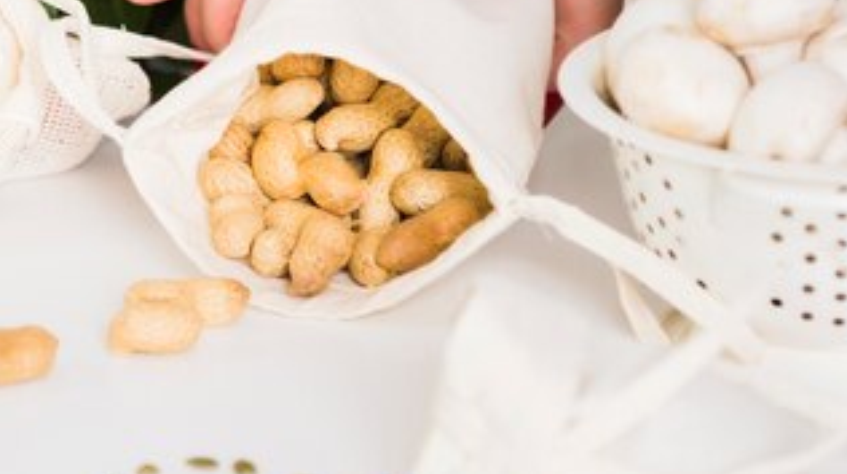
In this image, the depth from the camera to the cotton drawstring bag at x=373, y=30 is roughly four feet.
